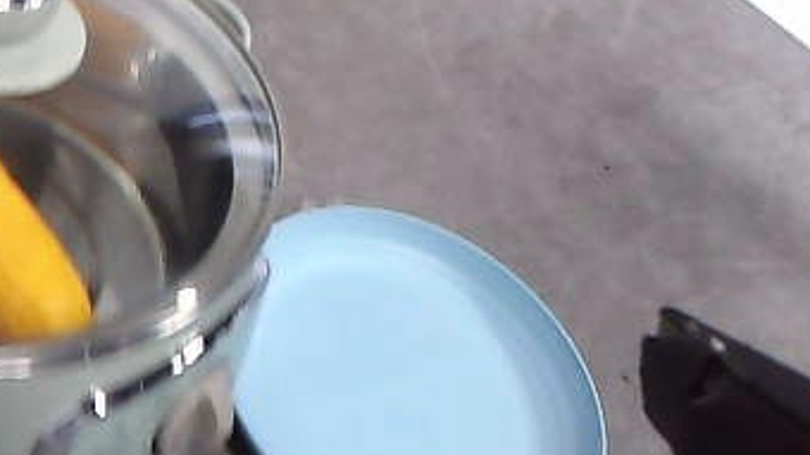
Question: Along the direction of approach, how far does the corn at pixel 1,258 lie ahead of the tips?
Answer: Approx. 9.9in.

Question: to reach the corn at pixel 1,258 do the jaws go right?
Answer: No

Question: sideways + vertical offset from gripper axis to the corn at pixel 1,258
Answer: Left: 4.2in, then down: 4.6in.

